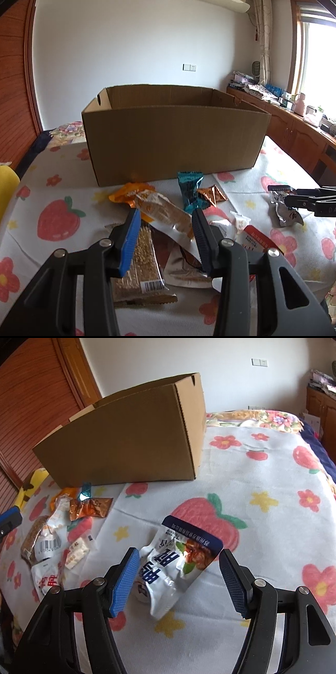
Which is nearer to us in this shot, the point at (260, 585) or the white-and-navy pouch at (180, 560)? point at (260, 585)
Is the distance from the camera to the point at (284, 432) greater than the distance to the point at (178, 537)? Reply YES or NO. YES
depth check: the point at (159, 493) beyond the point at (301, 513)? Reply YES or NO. YES
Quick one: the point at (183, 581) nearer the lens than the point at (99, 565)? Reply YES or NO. YES
